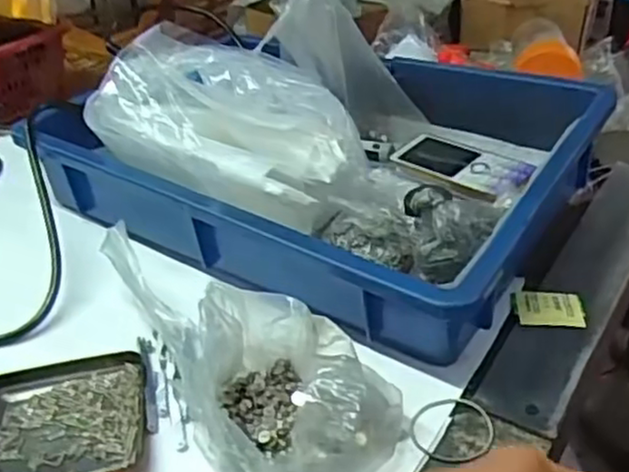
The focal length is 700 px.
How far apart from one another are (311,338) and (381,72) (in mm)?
302

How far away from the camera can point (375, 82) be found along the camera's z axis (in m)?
0.649

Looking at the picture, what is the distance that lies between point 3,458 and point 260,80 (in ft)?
0.987

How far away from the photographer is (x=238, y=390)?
427mm

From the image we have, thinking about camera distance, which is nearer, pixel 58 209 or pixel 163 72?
pixel 163 72

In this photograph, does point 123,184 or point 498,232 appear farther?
point 123,184

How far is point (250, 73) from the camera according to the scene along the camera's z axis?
524 millimetres

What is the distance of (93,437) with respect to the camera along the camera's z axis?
16.47 inches

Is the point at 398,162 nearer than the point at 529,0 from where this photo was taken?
Yes

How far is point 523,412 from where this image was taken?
1.313 ft

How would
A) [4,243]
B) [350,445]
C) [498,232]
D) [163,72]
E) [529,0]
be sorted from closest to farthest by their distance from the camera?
[350,445]
[498,232]
[163,72]
[4,243]
[529,0]

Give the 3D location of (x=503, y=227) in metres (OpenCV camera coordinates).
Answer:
(0.116, -0.005, 0.423)

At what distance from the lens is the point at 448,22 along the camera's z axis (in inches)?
37.23

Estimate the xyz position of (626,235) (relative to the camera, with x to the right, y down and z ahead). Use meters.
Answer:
(0.248, 0.000, 0.541)

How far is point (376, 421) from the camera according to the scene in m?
0.382

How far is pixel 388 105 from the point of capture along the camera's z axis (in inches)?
26.21

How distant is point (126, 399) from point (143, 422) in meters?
0.022

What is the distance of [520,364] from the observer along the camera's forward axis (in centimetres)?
43.0

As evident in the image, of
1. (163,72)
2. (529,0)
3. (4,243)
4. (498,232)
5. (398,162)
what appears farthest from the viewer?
(529,0)

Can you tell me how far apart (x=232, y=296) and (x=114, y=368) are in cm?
10.1

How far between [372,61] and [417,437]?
0.363 metres

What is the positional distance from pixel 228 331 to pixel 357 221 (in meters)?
0.134

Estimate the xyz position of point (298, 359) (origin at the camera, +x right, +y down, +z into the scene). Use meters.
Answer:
(-0.010, 0.077, 0.434)
